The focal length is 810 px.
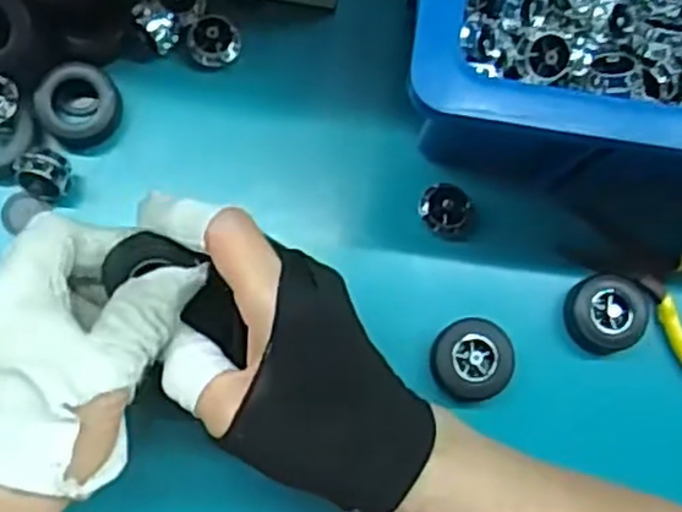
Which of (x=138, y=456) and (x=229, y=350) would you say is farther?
(x=138, y=456)

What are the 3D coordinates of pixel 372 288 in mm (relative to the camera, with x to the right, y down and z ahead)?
(15, 16, 390)

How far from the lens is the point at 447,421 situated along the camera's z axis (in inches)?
13.05

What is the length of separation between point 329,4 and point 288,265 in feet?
0.562

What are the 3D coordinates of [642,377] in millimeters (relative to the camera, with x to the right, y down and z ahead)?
(150, 61, 398)

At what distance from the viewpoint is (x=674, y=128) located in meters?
0.299

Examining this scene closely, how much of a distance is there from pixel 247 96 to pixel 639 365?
0.237 meters

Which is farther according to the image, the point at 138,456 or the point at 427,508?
the point at 138,456

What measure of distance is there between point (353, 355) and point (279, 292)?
0.129 ft

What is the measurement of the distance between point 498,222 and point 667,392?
0.396 ft

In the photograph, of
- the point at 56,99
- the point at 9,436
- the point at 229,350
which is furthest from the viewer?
the point at 56,99

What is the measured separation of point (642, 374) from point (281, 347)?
0.204 meters

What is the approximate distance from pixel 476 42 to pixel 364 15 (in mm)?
100

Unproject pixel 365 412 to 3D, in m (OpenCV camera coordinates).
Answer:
(0.009, 0.058, 0.304)

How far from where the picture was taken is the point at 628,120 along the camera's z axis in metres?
0.301

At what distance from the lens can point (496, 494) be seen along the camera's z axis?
0.313 m

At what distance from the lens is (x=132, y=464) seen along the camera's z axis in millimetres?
381

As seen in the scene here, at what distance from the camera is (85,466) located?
29.3 centimetres

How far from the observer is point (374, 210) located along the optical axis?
0.401m

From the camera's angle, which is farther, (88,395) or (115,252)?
(115,252)

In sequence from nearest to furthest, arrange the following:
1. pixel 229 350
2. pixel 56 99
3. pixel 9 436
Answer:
pixel 9 436, pixel 229 350, pixel 56 99

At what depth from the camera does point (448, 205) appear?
38.6 centimetres

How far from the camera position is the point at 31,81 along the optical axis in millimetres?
375
